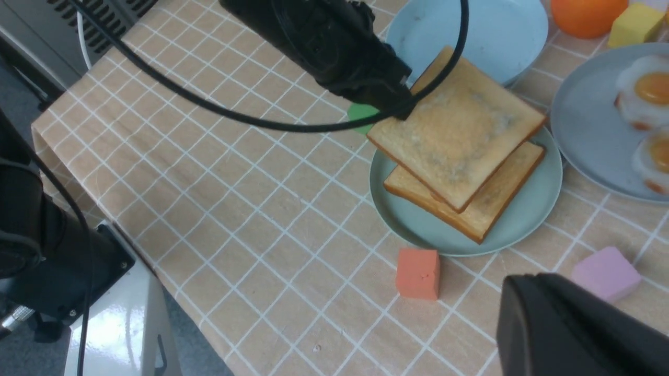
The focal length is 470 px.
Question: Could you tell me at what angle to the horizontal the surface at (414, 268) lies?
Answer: 2 degrees

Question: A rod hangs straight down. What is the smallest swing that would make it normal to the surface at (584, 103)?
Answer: 4 degrees

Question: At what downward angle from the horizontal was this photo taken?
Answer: 55 degrees

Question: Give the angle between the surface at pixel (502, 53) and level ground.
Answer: 0 degrees

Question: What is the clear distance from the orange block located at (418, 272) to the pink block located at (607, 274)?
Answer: 105 mm

